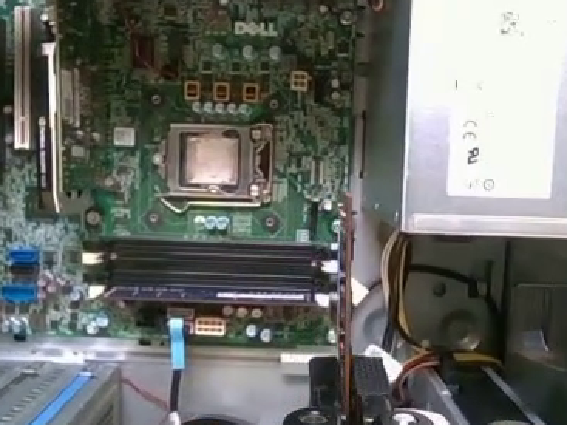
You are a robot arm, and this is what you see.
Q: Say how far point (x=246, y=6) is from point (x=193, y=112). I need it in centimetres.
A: ~7.4 cm
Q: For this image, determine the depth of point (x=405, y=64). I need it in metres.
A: 0.256 m from the camera.
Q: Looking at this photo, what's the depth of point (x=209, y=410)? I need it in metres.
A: That's 0.424 m.
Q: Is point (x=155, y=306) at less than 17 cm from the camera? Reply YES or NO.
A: NO
